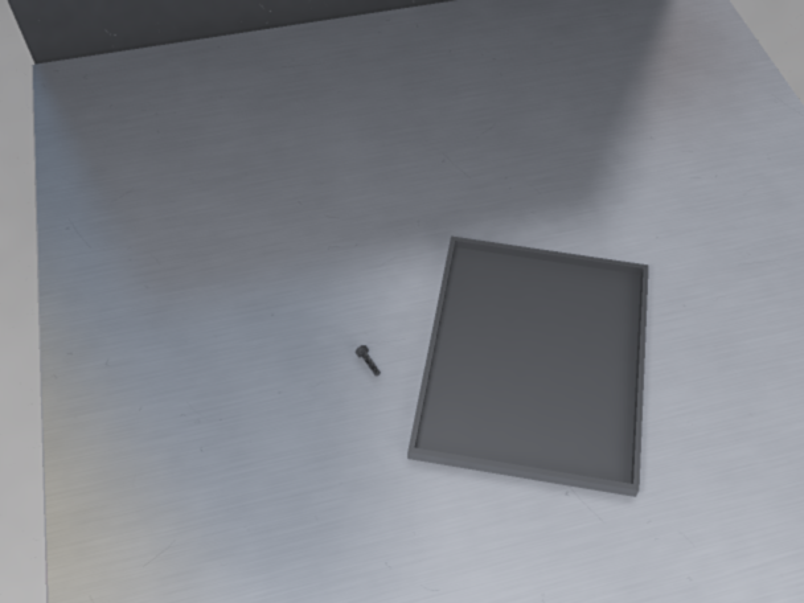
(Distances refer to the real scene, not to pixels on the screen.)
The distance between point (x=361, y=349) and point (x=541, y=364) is 15.2 centimeters.
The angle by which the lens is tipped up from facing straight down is 35 degrees.
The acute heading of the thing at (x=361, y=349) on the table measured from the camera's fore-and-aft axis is 31 degrees.
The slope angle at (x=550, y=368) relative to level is 0 degrees.
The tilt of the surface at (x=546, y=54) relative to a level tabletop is 0 degrees.
